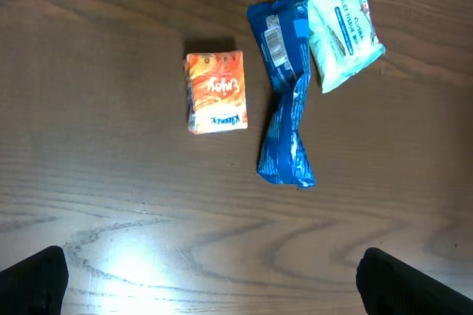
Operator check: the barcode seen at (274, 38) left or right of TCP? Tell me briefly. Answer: Right.
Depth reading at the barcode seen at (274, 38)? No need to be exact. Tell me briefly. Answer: Roughly 29cm.
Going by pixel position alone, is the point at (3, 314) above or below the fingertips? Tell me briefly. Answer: The point at (3, 314) appears below the fingertips in the photo.
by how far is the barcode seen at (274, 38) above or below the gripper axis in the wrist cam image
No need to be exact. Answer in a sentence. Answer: That's 5cm up, gripper frame.
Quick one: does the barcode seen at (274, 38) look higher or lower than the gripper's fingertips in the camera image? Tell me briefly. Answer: In the camera image, the barcode seen at (274, 38) appears higher than the gripper's fingertips.
